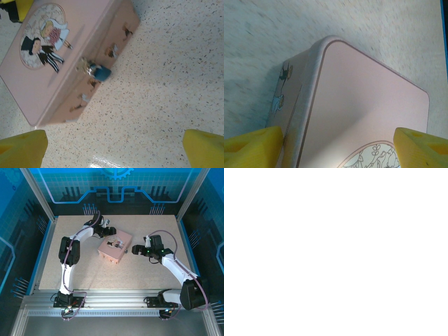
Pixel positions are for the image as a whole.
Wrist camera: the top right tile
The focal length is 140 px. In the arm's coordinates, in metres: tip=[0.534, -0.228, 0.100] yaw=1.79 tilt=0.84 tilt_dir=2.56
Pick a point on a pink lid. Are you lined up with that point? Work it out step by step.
Pink lid: at (364, 105)
Going straight down, the gripper lands at: (337, 134)
Error right in the image ≈ 0.022 m
Error up in the image ≈ 0.019 m
Image right, in the arm's axes = (cos(yaw), sin(yaw)) = (cos(1.79), sin(1.79)) = (-0.217, 0.976)
Image up, in the arm's axes = (-sin(yaw), cos(yaw)) = (-0.976, -0.217)
Move = error right × image right + error up × image up = 0.022 × (-0.217, 0.976) + 0.019 × (-0.976, -0.217) = (-0.023, 0.017) m
Goal = tip + move = (0.534, -0.228) + (-0.023, 0.017) = (0.511, -0.211) m
Distance to move = √((-0.023)² + 0.017²) = 0.029 m
Lined up (within 0.02 m)? 0.029 ≥ 0.02, so no
